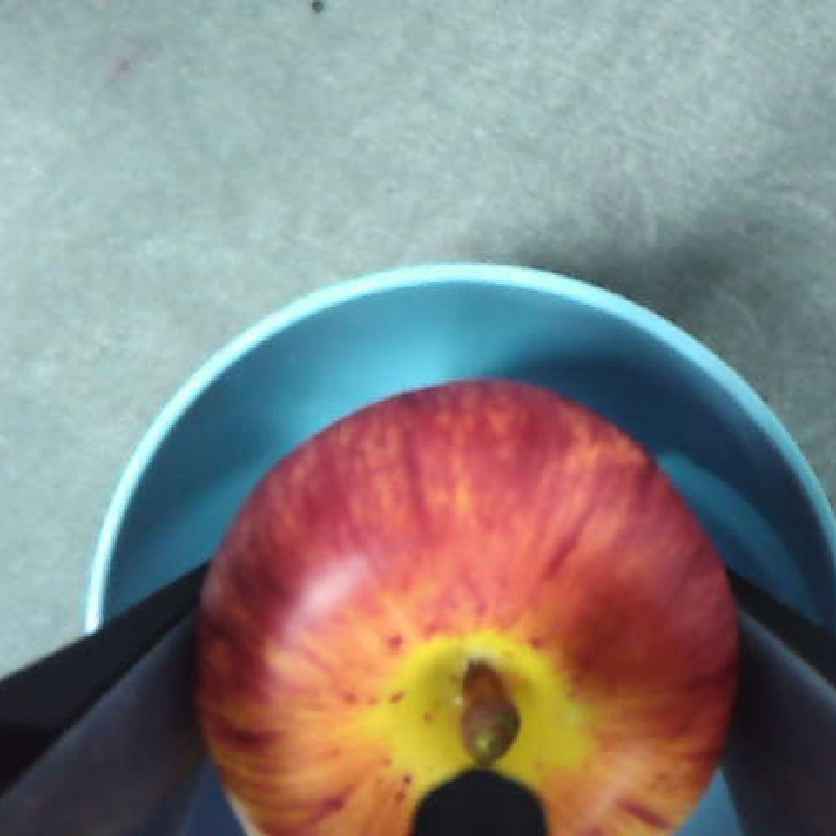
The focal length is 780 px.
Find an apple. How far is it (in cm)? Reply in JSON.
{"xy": [467, 582], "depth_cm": 8.5}
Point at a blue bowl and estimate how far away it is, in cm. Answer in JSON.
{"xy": [371, 338], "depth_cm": 14.8}
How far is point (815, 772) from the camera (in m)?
0.090
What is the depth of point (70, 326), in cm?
19.4
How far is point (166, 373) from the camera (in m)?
0.191
